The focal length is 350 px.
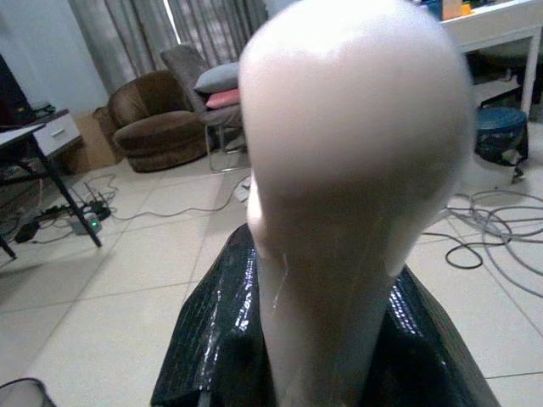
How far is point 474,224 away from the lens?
1305mm

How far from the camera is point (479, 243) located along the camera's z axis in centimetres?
122.0

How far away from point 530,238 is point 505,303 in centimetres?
32.3

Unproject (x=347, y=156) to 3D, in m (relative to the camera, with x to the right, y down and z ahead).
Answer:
(0.011, -0.007, 0.051)

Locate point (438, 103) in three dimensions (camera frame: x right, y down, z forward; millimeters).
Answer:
(25, -15, 54)

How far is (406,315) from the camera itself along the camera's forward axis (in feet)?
0.198

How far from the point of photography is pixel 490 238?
1228mm

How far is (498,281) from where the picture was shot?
3.506ft

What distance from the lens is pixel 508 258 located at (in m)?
1.136

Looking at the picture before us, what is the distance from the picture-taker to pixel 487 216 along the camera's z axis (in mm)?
1324

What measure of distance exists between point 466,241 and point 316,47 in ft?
4.528

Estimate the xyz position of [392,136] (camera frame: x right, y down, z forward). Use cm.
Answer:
(1.8, -1.0, 5.3)

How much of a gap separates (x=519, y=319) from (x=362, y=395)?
3.741 feet

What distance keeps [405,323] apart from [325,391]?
0.72 inches

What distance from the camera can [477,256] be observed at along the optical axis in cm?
117.4

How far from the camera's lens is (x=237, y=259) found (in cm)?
6.7

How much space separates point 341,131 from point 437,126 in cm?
1.6
